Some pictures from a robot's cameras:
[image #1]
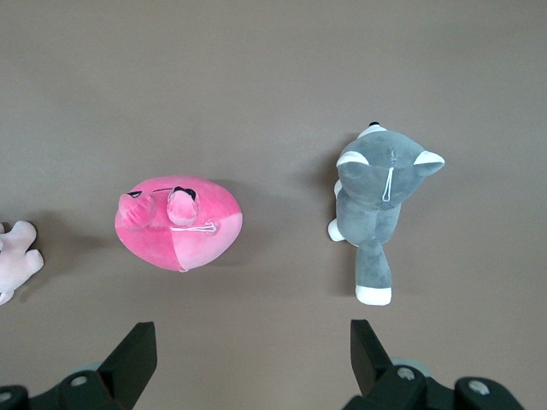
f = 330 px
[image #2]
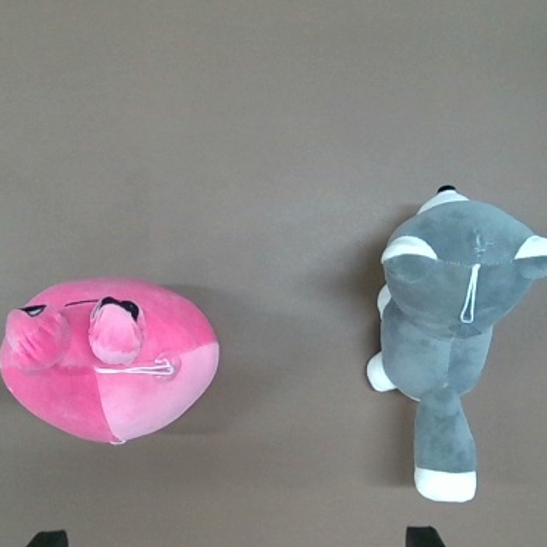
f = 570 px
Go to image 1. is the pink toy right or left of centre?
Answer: left
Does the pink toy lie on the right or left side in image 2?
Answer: left
